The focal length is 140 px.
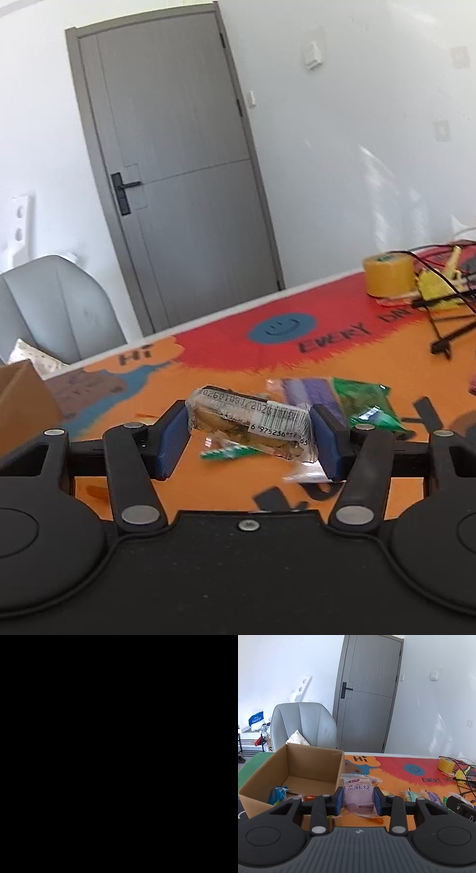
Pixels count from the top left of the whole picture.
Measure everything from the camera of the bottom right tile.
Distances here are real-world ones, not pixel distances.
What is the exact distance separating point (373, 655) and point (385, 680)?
419 mm

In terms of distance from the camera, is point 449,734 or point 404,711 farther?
point 404,711

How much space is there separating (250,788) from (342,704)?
5.952 feet

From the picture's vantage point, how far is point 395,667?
1.700m

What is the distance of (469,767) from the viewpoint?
454 millimetres

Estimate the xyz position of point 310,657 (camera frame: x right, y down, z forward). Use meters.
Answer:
(-0.642, -1.329, 1.439)

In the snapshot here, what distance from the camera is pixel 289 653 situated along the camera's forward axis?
1.340m

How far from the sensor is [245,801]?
0.141 meters

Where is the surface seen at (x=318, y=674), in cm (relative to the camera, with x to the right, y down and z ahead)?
(-53.0, -108.5, 157.5)

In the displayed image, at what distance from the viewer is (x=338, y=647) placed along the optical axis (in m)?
1.453

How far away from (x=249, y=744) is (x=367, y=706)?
1.976 meters

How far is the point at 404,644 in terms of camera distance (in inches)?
58.60

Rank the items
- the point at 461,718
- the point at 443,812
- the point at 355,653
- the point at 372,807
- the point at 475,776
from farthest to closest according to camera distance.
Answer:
the point at 355,653 → the point at 461,718 → the point at 475,776 → the point at 372,807 → the point at 443,812

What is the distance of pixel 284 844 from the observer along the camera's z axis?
4.4cm

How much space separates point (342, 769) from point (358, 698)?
5.782 ft

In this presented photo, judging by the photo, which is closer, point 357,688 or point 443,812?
point 443,812

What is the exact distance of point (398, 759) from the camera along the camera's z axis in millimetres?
590
